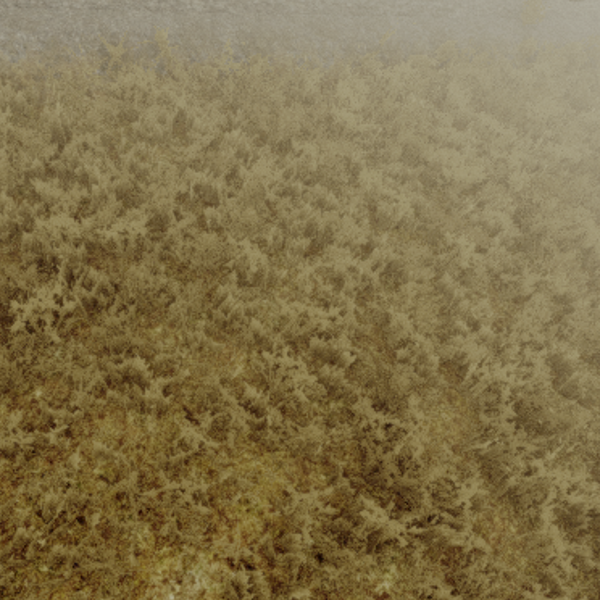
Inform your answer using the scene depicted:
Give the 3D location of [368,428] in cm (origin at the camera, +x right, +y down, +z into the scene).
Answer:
(65, 129, 529)

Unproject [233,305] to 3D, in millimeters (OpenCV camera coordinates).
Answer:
(-745, 65, 5477)

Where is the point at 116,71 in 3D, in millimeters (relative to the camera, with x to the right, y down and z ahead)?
(-2709, -3337, 7325)

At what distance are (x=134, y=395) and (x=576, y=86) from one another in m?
10.9

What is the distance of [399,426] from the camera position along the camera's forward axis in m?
5.11

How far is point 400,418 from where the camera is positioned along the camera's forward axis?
16.8ft

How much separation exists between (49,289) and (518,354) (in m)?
5.12

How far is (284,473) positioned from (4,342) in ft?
9.67

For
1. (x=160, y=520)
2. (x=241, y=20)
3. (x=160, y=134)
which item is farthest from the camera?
(x=241, y=20)

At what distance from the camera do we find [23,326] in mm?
4402

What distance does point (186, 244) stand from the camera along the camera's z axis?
5.48 m

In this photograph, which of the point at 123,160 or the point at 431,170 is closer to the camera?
the point at 123,160

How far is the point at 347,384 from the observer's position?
5.28m

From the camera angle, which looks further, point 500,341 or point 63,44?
point 63,44

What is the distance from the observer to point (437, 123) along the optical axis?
918cm

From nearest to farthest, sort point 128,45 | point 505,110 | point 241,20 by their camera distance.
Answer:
1. point 128,45
2. point 241,20
3. point 505,110

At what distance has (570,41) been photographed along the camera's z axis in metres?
12.2

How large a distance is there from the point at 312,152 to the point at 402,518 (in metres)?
4.65

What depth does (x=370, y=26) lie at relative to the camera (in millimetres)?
9843

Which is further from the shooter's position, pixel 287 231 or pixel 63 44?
pixel 63 44

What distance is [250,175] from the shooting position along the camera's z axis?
6.41 m

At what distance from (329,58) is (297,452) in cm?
703

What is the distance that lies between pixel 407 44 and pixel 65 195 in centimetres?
734
